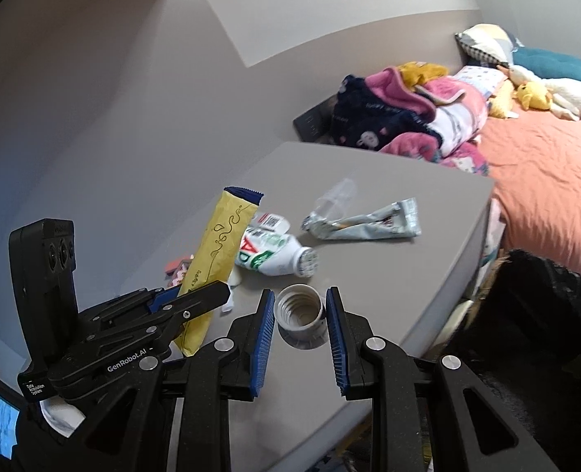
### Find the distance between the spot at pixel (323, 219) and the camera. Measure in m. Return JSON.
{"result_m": 0.29}

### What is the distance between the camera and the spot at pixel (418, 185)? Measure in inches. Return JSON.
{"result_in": 12}

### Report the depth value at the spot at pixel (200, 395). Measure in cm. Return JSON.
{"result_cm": 5}

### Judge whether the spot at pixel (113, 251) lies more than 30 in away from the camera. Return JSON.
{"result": false}

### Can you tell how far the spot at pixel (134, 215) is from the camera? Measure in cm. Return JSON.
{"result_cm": 47}

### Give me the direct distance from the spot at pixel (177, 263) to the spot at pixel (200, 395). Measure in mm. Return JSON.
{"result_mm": 389}

